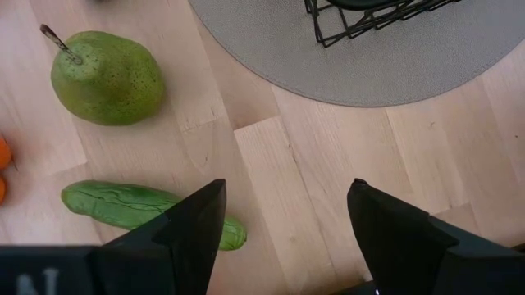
Prompt: how far forward along the gripper's pointing direction is the cucumber relative to the finger tips
(Unit: cm) No need to be exact. Don't use digits.
Response: eight centimetres

Prompt: Give the fingertip-relative position of the green pear-like fruit, gripper frame. (Unit: cm) No need to be exact. Don't use digits.
Response: left: eleven centimetres / up: four centimetres / forward: eight centimetres

Prompt: can u tell if the cucumber is left or right of gripper
Response: left

Prompt: What vertical jog, in the gripper frame, puts the fingertips in line with the cucumber? (Unit: cm) No need to be exact. Don't use digits.
Response: down: six centimetres

